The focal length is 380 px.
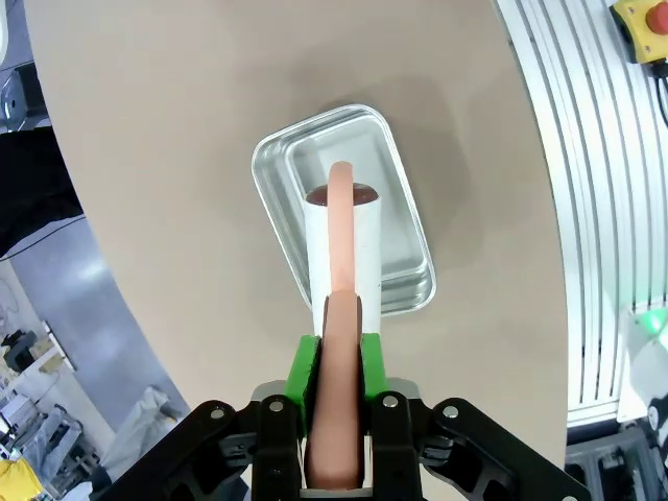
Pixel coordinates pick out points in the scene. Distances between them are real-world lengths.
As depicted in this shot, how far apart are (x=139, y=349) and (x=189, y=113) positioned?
186.4cm

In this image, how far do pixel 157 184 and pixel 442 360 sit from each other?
404mm

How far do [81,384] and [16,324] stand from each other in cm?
84.5

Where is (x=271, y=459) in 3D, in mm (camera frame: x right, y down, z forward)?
(-15, 50, 84)

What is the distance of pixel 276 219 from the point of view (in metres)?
0.340

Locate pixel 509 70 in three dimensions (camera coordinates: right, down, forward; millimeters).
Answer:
(152, -160, 275)

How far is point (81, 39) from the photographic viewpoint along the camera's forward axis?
382 millimetres

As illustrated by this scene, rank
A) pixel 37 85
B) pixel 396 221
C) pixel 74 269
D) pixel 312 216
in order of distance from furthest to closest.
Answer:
pixel 74 269, pixel 37 85, pixel 396 221, pixel 312 216

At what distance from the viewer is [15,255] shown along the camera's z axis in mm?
2017

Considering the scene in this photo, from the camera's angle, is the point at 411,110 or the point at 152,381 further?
the point at 152,381

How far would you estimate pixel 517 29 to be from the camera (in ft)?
1.198

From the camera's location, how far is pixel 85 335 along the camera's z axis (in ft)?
6.641

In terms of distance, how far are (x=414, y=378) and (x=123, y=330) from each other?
1.907 m

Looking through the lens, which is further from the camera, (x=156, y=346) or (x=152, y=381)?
(x=152, y=381)

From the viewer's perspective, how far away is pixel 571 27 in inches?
13.39

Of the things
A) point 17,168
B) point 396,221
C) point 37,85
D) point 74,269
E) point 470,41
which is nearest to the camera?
point 470,41

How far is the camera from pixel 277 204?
1.118 ft

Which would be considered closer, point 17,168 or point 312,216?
point 312,216

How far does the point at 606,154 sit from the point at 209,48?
0.495 m

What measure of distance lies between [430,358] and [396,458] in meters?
0.352

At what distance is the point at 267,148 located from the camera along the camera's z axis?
0.319 metres

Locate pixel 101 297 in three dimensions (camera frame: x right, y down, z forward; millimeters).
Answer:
(-1266, 228, 1795)

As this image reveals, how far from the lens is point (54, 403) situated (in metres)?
2.609
